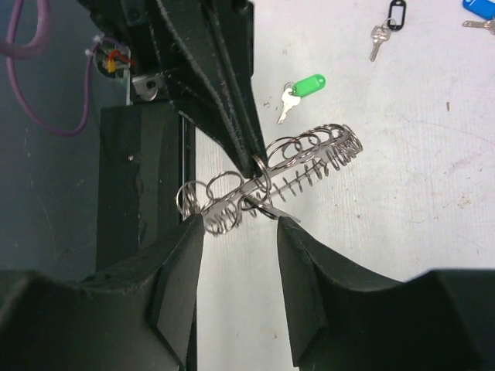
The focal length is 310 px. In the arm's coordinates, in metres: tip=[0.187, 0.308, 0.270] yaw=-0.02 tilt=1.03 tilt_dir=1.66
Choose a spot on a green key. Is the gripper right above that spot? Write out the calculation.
Green key: at (305, 87)
Spot straight below the gripper: (278, 228)
Error right in the picture ≈ 0.041 m
Error up in the picture ≈ 0.195 m
Picture right, in the arm's axes = (cos(yaw), sin(yaw)) = (cos(-0.02), sin(-0.02)) = (1.000, -0.020)
Picture up, in the arm's axes = (-sin(yaw), cos(yaw)) = (0.020, 1.000)
Move = error right × picture right + error up × picture up = 0.041 × (1.000, -0.020) + 0.195 × (0.020, 1.000) = (0.045, 0.194) m
Goal = tip + move = (0.187, 0.308) + (0.045, 0.194) = (0.232, 0.502) m
Length of the move = √(0.045² + 0.194²) = 0.199 m
Lined up (within 0.02 m)? 0.199 ≥ 0.02, so no
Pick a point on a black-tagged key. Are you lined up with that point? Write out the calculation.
Black-tagged key: at (390, 18)
Spot straight below the gripper: (278, 228)
Error right in the picture ≈ 0.159 m
Error up in the picture ≈ 0.287 m
Picture right, in the arm's axes = (cos(yaw), sin(yaw)) = (cos(-0.02), sin(-0.02)) = (1.000, -0.020)
Picture up, in the arm's axes = (-sin(yaw), cos(yaw)) = (0.020, 1.000)
Move = error right × picture right + error up × picture up = 0.159 × (1.000, -0.020) + 0.287 × (0.020, 1.000) = (0.165, 0.284) m
Goal = tip + move = (0.187, 0.308) + (0.165, 0.284) = (0.352, 0.592) m
Length of the move = √(0.165² + 0.284²) = 0.328 m
Lined up (within 0.02 m)? 0.328 ≥ 0.02, so no
